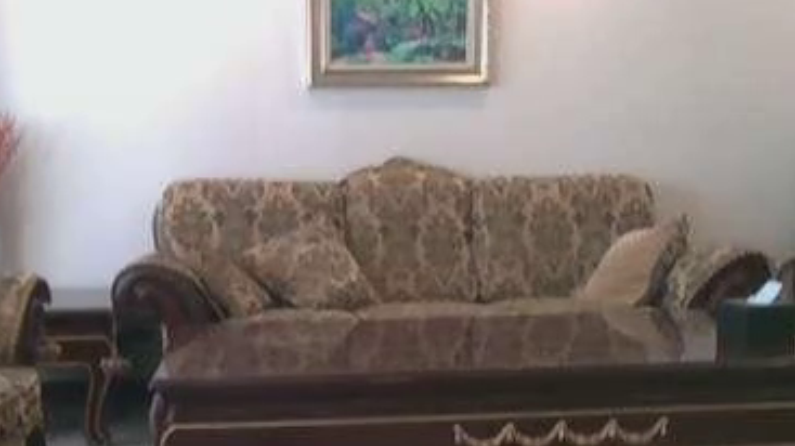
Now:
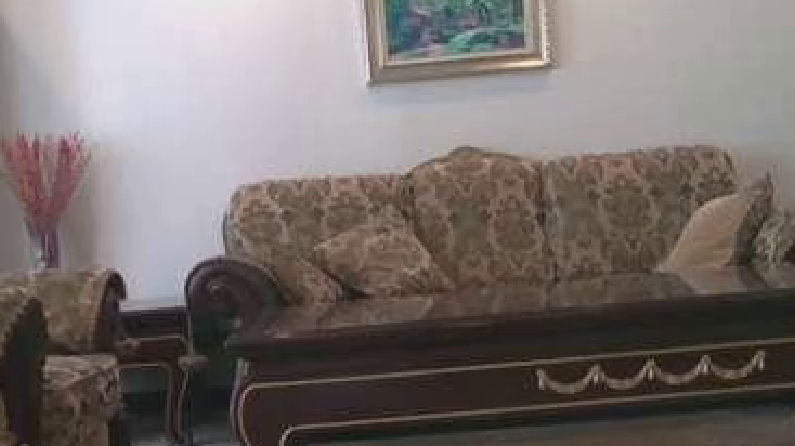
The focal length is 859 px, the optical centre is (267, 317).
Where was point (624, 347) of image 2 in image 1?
[538, 407]
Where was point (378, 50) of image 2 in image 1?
[320, 53]
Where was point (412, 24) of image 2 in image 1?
[357, 30]
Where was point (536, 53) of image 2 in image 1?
[475, 69]
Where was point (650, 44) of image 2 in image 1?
[585, 70]
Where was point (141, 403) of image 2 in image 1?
[60, 393]
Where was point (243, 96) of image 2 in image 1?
[182, 88]
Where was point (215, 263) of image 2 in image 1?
[144, 268]
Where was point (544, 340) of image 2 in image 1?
[464, 397]
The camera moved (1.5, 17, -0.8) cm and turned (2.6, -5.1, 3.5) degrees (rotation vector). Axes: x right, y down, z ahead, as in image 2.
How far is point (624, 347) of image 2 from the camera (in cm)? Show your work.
Match in image 1: (538, 407)
Lens distortion: small
Corrected for the turn = (538, 407) rotated by (-2.6, 5.1, -3.5) degrees = (633, 431)
Parallax in y = 431 - 347 = 84 px
Pixels from centre = 431 - 317 = 114 px
Depth = (focal length · move down - pixels from centre · move ahead) / parallax = (859 · 17 - 114 · (-0.8)) / 84 = (14603 - (-91.2)) / 84 = 14694.2 / 84 = 174.9 cm
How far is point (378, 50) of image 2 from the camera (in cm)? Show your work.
Match in image 1: (320, 53)
Lens distortion: small
Corrected for the turn = (320, 53) rotated by (-2.6, 5.1, -3.5) degrees = (381, 88)
Parallax in y = 88 - 50 = 38 px
Pixels from centre = 88 - 317 = -229 px
Depth = (focal length · move down - pixels from centre · move ahead) / parallax = (859 · 17 - (-229) · (-0.8)) / 38 = (14603 - 183.2) / 38 = 14419.8 / 38 = 379.5 cm
